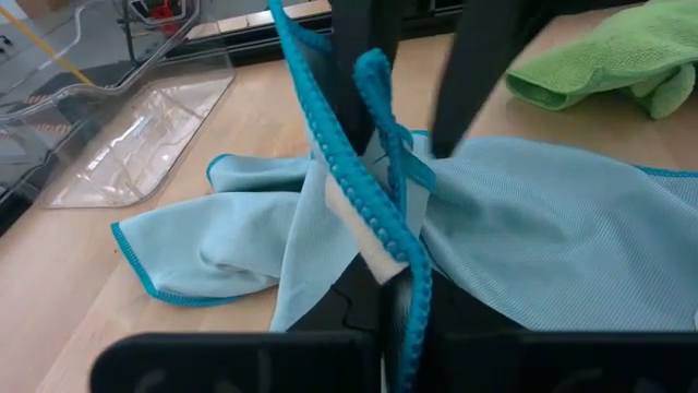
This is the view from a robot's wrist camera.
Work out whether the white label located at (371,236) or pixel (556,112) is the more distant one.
Pixel (556,112)
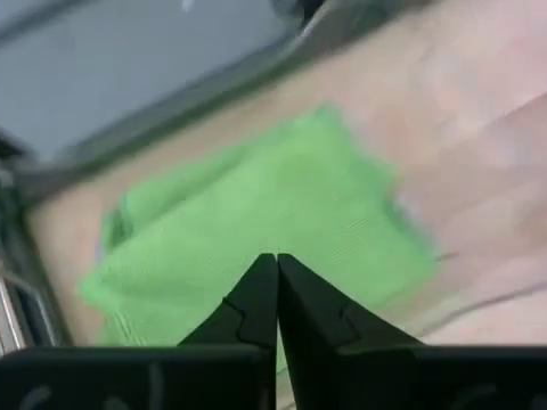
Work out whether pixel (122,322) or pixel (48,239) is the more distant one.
Pixel (48,239)
